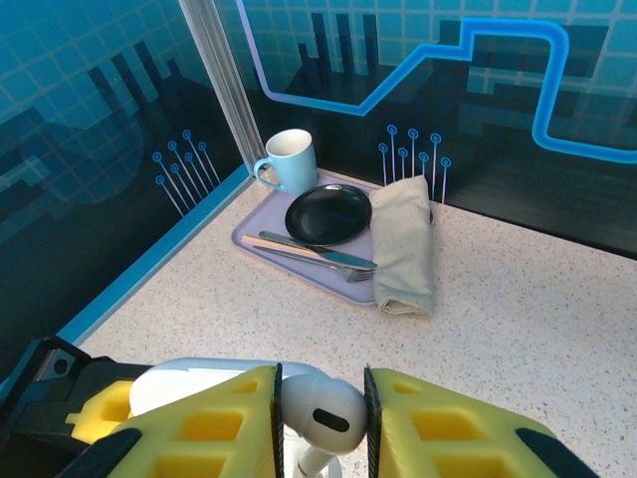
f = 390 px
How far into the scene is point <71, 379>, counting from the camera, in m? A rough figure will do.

0.14 m.

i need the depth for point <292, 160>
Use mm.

668 mm.

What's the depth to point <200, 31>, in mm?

673 mm.

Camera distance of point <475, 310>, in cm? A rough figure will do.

52 cm.

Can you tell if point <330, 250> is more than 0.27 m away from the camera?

Yes.

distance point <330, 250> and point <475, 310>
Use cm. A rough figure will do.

23 cm.

